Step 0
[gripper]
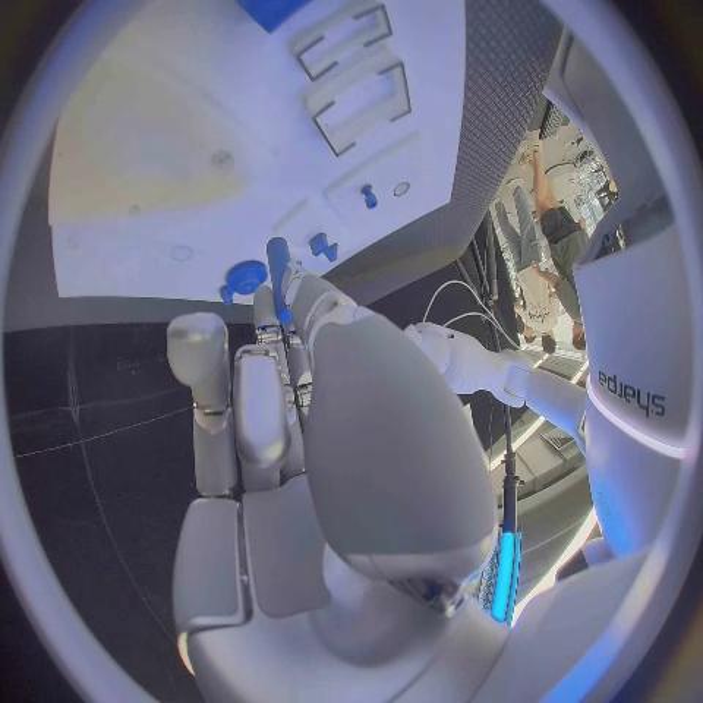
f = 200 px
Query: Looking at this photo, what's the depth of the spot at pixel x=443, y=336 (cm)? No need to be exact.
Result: I'd say 35 cm.
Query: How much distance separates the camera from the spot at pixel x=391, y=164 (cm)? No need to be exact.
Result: 17 cm, roughly.
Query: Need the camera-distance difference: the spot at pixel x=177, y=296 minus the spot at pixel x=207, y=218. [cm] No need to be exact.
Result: The spot at pixel x=177, y=296 is farther by 7 cm.
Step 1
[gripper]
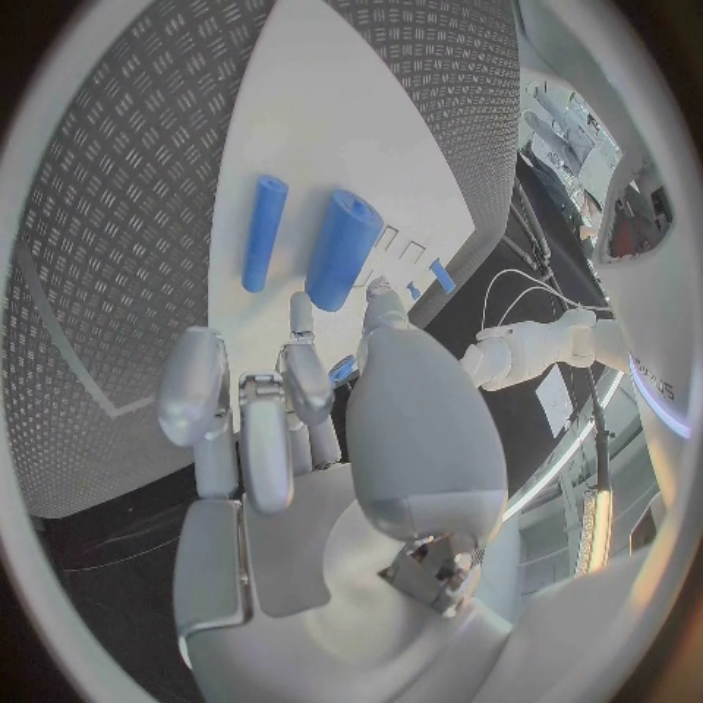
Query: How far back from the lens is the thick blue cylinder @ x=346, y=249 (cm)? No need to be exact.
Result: 11 cm.
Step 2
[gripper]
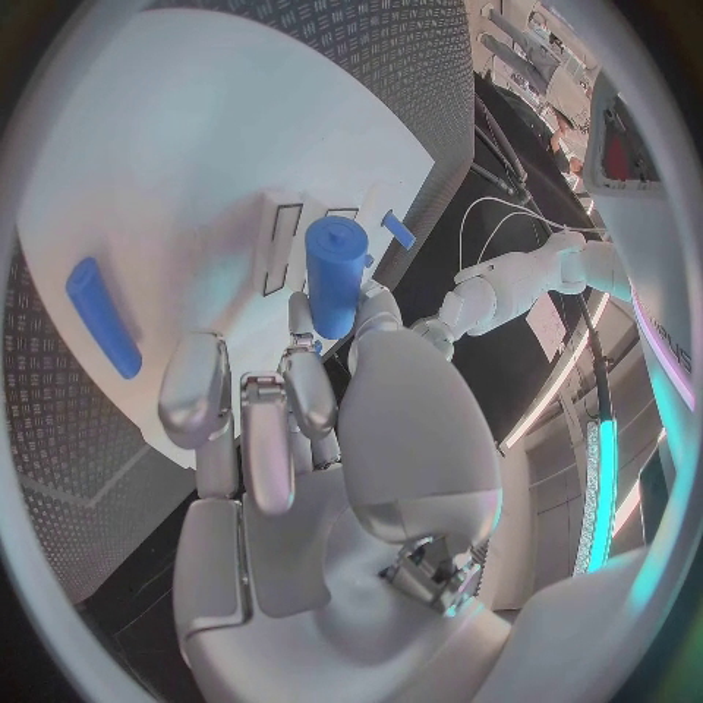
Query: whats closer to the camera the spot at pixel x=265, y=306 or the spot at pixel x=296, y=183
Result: It looks like the spot at pixel x=296, y=183 is nearer.
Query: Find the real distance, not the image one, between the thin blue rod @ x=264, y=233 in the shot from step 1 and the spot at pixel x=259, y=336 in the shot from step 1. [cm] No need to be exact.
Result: About 10 cm apart.
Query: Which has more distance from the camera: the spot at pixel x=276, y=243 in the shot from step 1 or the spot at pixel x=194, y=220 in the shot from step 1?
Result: The spot at pixel x=276, y=243 in the shot from step 1 is further away.
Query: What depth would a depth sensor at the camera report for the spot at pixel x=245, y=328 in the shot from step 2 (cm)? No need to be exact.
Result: Estimated at 15 cm.
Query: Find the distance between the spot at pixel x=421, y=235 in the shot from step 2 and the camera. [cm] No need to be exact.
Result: Looks like 53 cm.
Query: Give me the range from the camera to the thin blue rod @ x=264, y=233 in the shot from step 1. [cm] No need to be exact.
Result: 8 cm, roughly.
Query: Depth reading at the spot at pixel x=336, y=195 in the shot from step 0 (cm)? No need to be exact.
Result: It's 19 cm away.
